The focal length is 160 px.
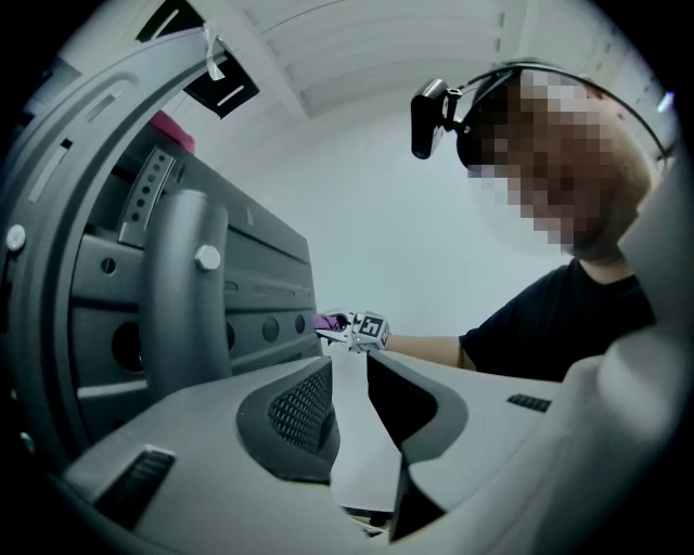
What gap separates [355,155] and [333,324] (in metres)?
1.003

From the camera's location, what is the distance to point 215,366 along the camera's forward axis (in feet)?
0.252

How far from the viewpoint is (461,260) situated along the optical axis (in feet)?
2.307

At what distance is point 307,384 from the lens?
79 millimetres

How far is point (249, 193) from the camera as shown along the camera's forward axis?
1073 mm

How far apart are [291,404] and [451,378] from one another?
0.079 m

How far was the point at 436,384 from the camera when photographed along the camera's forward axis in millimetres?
63

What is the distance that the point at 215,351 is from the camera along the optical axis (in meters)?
0.065

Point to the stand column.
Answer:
(183,293)

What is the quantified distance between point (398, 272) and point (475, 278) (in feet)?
1.261

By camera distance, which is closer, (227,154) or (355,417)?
(355,417)

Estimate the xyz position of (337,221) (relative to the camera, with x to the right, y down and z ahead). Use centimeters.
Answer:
(-6.0, -30.3, 87.4)

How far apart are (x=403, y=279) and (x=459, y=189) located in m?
0.598

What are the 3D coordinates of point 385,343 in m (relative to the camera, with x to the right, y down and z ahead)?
(0.094, 0.171, 0.398)

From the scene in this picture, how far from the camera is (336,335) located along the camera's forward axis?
0.423m

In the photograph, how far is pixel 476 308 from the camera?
2.158 feet

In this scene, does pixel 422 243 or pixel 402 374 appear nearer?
pixel 402 374
